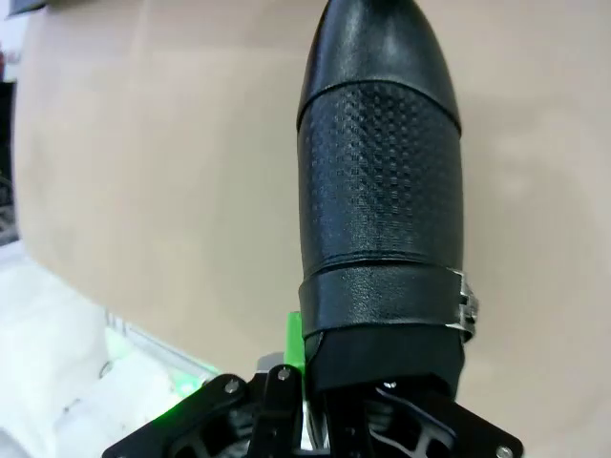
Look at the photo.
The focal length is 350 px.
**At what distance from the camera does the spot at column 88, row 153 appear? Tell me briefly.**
About 31.2 centimeters.

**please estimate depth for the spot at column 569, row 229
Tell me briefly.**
The spot at column 569, row 229 sits about 17.9 centimeters away.

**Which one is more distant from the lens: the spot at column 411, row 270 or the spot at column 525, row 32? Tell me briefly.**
The spot at column 525, row 32 is the farther one.

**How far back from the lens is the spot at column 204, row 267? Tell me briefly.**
Roughly 28.8 centimeters from the viewpoint.

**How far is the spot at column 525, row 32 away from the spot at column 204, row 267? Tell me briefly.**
approx 30.1 centimeters

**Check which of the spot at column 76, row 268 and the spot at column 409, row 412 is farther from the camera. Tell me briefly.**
I'd go with the spot at column 76, row 268.

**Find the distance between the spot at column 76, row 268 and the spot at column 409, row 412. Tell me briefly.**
Just about 42.4 centimeters.

